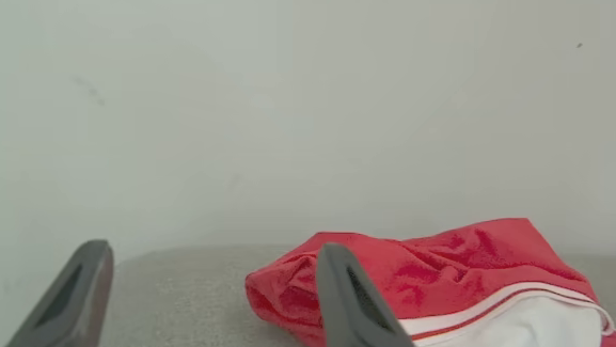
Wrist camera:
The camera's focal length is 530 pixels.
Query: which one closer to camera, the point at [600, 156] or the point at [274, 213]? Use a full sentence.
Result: Comparing the point at [600, 156] and the point at [274, 213], the smaller distance from the camera belongs to the point at [274, 213].
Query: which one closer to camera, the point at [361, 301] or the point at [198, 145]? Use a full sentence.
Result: Comparing the point at [361, 301] and the point at [198, 145], the smaller distance from the camera belongs to the point at [361, 301].
